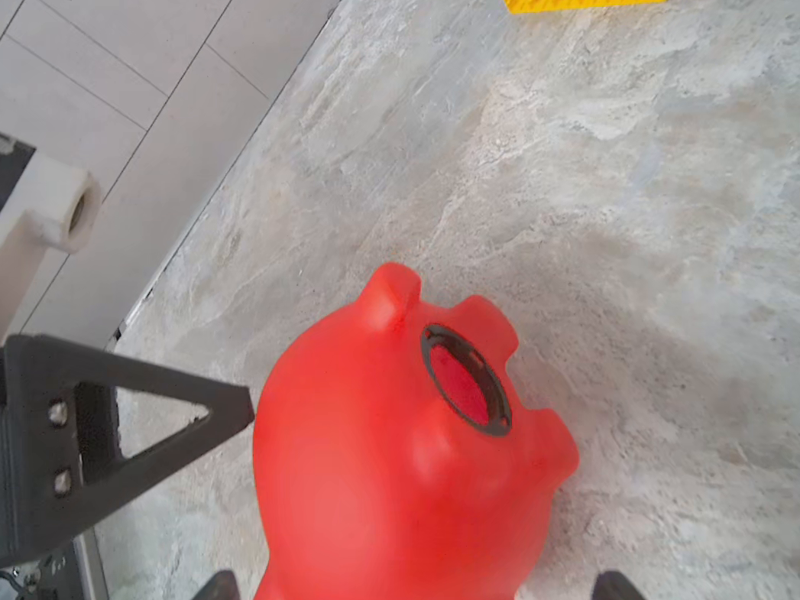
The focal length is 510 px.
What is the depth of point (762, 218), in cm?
20.6
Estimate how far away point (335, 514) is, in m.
0.145
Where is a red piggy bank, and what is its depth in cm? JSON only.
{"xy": [409, 468], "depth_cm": 14.2}
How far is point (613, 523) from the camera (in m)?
0.199
